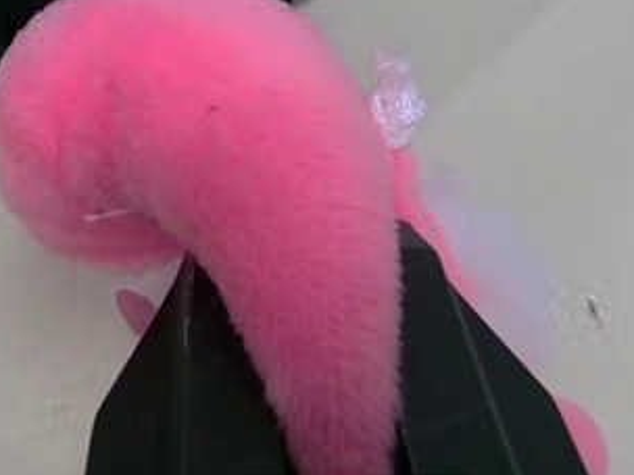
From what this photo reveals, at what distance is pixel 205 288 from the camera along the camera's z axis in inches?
2.72

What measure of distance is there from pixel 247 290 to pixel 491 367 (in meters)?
0.020

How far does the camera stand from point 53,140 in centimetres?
8.1

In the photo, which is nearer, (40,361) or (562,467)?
(562,467)

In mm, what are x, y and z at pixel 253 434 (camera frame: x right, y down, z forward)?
(-5, 14, 60)

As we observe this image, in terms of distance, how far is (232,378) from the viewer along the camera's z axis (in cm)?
6.4

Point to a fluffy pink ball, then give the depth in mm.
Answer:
(167,128), 69 mm

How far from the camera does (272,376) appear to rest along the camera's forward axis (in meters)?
0.063

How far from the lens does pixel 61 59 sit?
0.081 meters

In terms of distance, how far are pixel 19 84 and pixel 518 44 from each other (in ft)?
0.547

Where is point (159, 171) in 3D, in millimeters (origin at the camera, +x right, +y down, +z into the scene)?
(-14, -6, 71)

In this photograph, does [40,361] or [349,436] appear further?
[40,361]

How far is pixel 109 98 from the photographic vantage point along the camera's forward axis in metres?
0.077

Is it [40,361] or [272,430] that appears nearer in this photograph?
[272,430]

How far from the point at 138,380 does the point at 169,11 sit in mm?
34

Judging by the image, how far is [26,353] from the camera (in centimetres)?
14.6

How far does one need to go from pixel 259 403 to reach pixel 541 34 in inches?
7.57

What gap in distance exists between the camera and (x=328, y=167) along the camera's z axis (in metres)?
0.065
